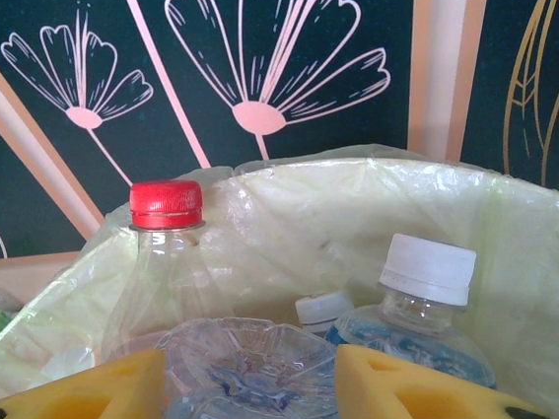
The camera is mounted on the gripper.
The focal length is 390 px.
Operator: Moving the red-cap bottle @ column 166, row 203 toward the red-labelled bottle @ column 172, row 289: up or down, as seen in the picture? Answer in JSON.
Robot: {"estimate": "down"}
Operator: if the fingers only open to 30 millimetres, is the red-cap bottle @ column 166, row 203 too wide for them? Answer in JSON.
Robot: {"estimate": false}
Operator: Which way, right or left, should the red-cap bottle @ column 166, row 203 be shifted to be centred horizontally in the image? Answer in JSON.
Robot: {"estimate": "right"}
